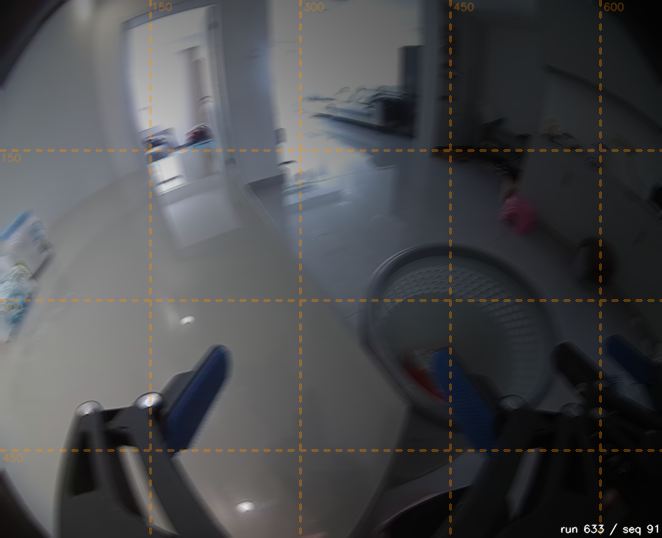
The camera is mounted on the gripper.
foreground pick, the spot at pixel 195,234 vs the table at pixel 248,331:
the table at pixel 248,331
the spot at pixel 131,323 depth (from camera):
22.8 centimeters
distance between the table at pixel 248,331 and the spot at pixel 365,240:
146.1 centimeters
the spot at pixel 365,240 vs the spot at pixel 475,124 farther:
the spot at pixel 475,124
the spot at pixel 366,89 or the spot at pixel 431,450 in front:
the spot at pixel 431,450
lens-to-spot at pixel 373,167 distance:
262.6 centimeters
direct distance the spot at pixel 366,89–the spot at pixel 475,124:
261.8 centimeters
